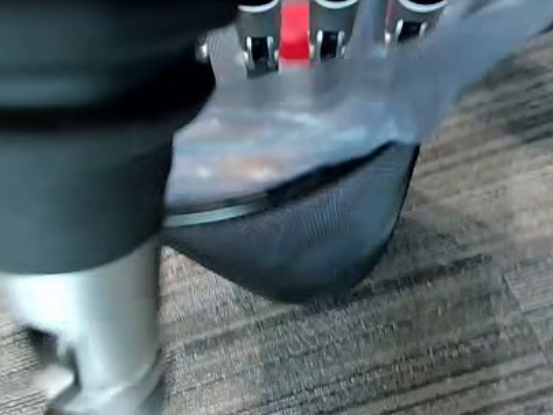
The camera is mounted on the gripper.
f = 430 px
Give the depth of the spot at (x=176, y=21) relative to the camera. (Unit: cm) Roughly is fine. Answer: 6 cm
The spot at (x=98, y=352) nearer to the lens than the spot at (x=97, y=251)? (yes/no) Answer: no
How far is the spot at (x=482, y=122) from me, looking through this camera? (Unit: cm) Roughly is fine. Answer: 40 cm
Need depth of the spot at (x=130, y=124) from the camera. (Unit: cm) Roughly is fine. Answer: 7 cm
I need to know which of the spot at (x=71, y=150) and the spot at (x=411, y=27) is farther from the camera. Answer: the spot at (x=411, y=27)
